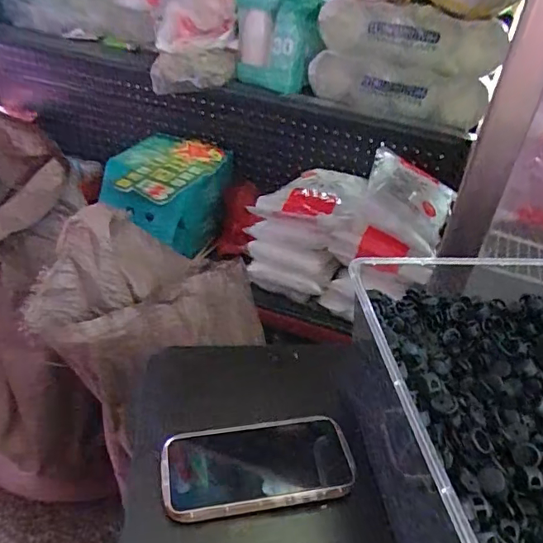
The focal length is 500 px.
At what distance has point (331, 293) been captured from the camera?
1000 mm

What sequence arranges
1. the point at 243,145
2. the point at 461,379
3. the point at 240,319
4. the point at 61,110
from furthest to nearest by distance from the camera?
the point at 61,110 > the point at 243,145 > the point at 240,319 > the point at 461,379

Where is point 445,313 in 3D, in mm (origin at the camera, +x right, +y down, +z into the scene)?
(157, 39, 446)

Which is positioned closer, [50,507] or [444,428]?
[444,428]

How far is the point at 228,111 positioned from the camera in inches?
46.76

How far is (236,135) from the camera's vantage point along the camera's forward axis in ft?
4.006

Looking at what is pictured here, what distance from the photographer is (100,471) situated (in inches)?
36.69

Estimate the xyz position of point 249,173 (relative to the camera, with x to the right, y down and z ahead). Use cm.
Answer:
(-5.7, -24.8, 130.0)

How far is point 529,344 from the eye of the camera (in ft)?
1.414

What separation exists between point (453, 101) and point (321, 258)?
1.207ft

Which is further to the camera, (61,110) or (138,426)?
(61,110)

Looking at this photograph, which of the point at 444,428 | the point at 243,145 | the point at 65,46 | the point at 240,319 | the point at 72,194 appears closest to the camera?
the point at 444,428

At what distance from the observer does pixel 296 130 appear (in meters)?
1.127

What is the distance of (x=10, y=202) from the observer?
3.019ft

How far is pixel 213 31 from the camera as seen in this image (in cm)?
94.9

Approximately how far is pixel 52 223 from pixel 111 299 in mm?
308

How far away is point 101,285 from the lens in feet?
2.259

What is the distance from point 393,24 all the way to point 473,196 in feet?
0.978

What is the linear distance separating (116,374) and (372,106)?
587 millimetres

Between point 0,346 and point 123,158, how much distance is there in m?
0.476

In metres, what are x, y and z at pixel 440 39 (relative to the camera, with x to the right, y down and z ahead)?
(0.246, -0.334, 0.747)

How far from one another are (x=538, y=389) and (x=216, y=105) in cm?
98.2

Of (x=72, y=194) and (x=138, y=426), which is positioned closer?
(x=138, y=426)
